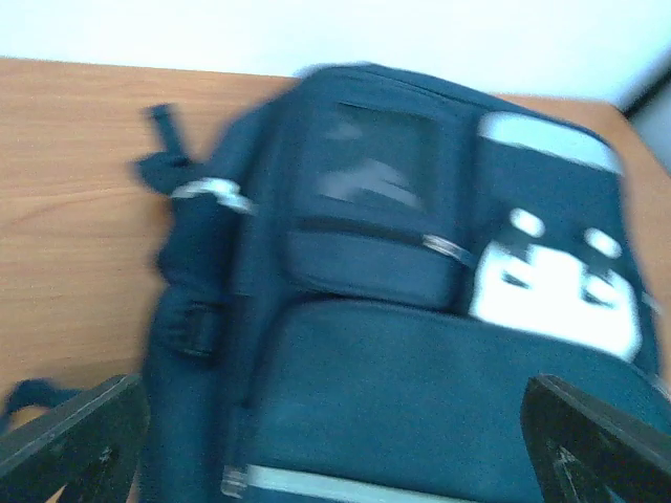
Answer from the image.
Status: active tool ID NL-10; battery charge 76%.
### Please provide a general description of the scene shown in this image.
A dark blue bag with pale trim, pockets and straps lies on a wooden surface. Dark, textured gripper fingers are visible at the lower left and lower right corners. A pale area runs along the top of the image, and parts of the view are blurred.

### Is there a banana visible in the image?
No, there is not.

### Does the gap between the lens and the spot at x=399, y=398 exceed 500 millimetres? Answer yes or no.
no

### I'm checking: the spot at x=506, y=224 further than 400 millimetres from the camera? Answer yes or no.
no

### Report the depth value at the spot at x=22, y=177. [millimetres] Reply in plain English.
About 337 millimetres from the camera.

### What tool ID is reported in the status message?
The reported tool ID is NL-10.

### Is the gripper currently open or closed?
The gripper is open.

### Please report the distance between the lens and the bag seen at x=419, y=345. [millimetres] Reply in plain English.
I'd estimate 239 millimetres.

